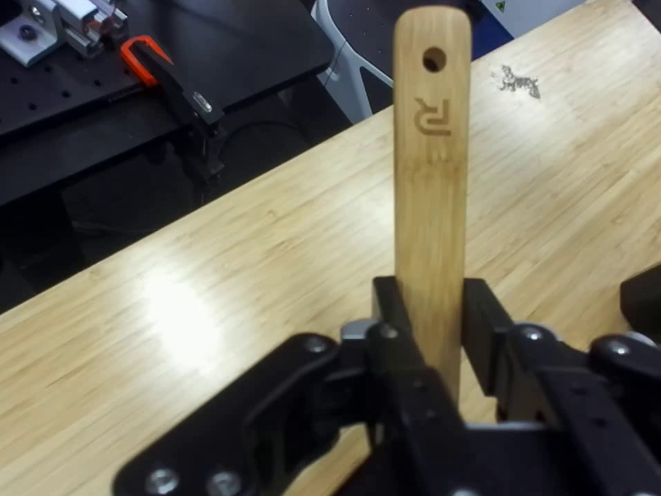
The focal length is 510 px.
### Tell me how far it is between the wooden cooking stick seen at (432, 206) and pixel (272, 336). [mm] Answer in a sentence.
That's roughly 157 mm.

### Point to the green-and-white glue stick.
This image doesn't seem to have a green-and-white glue stick in it.

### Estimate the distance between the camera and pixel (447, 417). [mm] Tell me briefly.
Estimated at 88 mm.

